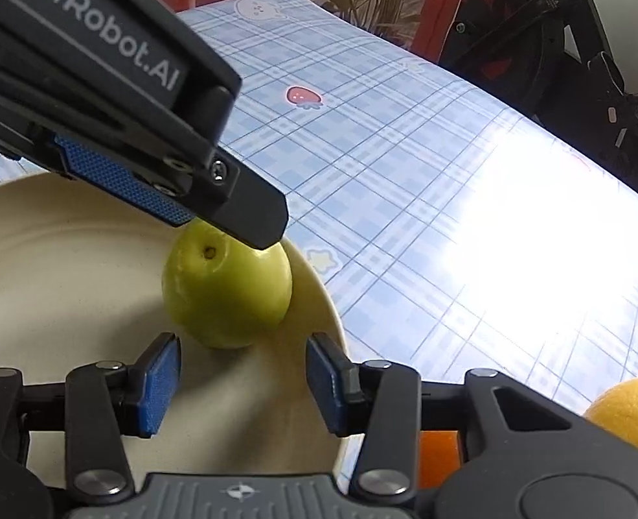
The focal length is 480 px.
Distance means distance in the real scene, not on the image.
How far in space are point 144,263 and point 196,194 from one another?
0.095m

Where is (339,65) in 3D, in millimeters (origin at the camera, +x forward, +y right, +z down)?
(365, 19, -153)

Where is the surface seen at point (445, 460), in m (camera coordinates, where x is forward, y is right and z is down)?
(0.135, 0.040, 0.061)

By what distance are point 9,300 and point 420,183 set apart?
22.6 centimetres

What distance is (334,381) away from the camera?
0.344 feet

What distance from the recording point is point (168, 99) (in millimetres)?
81

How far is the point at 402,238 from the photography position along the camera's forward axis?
247 mm

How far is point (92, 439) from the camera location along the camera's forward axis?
6.5 centimetres

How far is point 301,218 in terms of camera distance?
0.800ft

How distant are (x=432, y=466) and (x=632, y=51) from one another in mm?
1260

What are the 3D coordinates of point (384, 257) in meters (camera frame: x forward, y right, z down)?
(0.236, 0.032, -0.001)

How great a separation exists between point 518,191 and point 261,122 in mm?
173

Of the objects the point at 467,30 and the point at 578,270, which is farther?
the point at 467,30

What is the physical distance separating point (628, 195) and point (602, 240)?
0.087 metres

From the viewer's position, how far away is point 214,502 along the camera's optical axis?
55 mm

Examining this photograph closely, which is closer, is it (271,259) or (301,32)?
(271,259)

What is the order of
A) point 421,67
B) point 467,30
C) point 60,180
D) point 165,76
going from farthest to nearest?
point 467,30 > point 421,67 > point 60,180 > point 165,76

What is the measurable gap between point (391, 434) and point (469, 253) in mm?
190

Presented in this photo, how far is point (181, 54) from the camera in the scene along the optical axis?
0.078m

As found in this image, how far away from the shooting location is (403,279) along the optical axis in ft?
0.753

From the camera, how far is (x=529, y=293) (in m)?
0.238

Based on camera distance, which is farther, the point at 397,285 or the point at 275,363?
the point at 397,285

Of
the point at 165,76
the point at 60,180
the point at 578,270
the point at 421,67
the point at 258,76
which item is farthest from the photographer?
the point at 421,67
